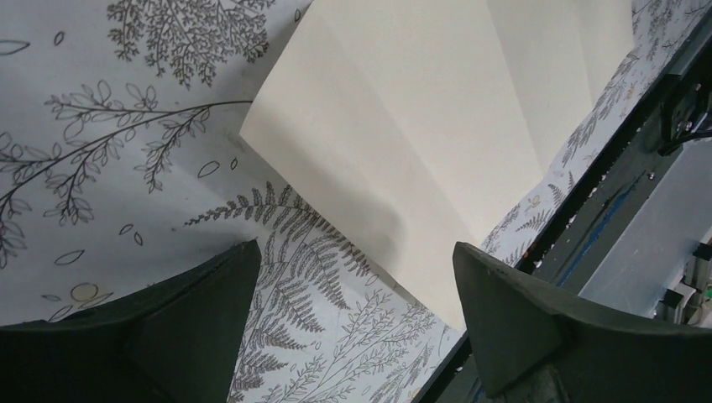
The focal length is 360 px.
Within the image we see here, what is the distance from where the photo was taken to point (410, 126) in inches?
6.93

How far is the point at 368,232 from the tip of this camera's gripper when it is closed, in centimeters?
3.7

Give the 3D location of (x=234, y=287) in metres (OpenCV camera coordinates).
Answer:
(-0.040, 0.026, 0.116)

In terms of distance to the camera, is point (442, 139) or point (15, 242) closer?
point (15, 242)

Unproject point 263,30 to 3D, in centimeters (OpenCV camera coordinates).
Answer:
(-3.3, -6.0, 12.4)

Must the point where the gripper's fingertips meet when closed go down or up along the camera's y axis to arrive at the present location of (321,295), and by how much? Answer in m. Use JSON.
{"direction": "down", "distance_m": 0.027}

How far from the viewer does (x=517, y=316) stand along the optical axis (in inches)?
3.36

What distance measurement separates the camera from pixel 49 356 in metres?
0.049

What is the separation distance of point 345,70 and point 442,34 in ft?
0.177

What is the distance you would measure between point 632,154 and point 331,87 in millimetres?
336

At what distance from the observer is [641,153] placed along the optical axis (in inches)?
13.81

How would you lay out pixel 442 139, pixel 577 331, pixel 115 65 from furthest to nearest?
pixel 442 139, pixel 115 65, pixel 577 331

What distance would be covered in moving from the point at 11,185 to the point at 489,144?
21.2 cm

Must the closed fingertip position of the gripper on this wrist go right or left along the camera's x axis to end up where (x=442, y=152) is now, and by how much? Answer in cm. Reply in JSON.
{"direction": "right", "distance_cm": 4.8}

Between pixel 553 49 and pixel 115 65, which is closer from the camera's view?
pixel 115 65

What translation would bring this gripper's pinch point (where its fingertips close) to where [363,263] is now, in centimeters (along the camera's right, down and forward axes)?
(0.6, 1.2, 4.4)

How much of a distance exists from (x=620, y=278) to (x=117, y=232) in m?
0.549

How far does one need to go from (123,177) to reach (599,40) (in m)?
0.288

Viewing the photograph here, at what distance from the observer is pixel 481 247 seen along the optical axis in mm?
253

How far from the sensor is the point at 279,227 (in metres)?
0.156

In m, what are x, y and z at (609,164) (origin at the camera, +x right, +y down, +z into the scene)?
(0.230, -0.038, 0.326)

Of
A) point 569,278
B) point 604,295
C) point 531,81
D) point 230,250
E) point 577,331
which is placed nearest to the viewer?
point 577,331

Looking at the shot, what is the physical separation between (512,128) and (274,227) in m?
0.157

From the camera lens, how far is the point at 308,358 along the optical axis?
19.6 cm

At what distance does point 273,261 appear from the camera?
0.527 ft

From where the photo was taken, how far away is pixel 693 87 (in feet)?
1.116
